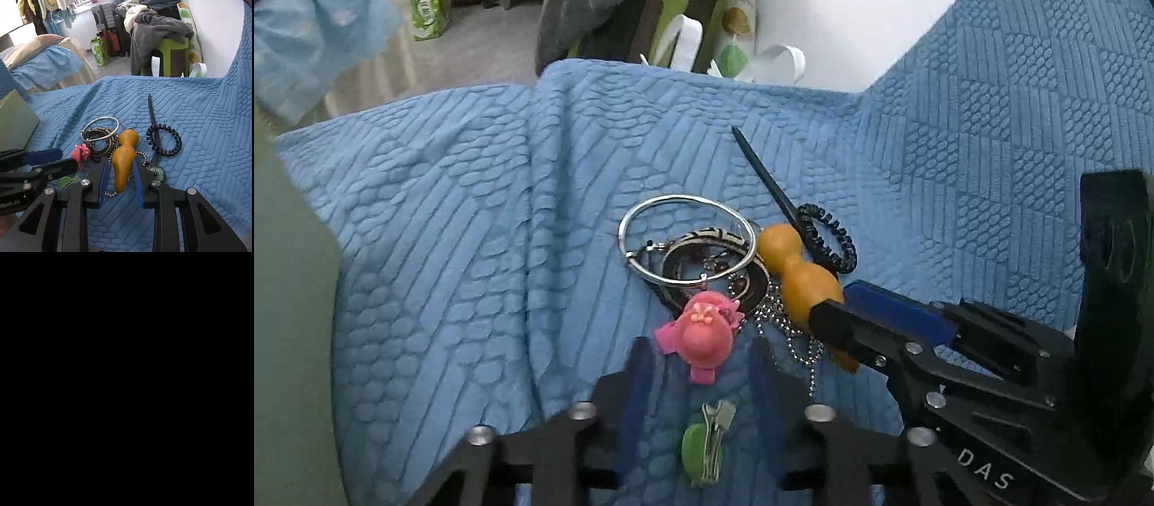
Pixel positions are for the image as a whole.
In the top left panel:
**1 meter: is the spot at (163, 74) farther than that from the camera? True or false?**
false

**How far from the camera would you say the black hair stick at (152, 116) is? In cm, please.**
~19 centimeters

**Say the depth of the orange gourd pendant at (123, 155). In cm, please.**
~13 centimeters

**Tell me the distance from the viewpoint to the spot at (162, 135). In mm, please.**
~174 millimeters

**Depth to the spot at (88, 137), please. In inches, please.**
~7 inches

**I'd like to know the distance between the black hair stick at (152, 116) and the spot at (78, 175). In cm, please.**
~15 centimeters

